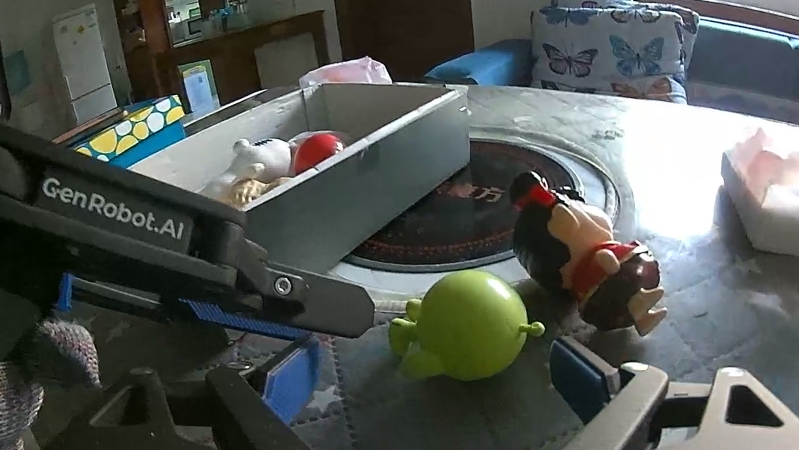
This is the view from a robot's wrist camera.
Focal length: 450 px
If I tell a helper to swap the red toy at (317,147) with the green round toy at (467,329), in which direction would they carry the green round toy at (467,329) across the image, right or left? Answer in JSON.

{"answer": "left"}

If depth is the z coordinate along the optical axis, pointing away from the lens, is the depth of the red toy at (317,147) higher than that of the green round toy at (467,329)? Answer in JSON.

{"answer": "yes"}

If they were exactly equal in size, which would fill more of the frame: the red toy at (317,147) or the green round toy at (467,329)? Answer in JSON.

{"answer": "the green round toy"}

Counting sideways only, which of the red toy at (317,147) or the green round toy at (467,329) sits farther from the left side of the frame? Answer in JSON.

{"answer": "the green round toy"}

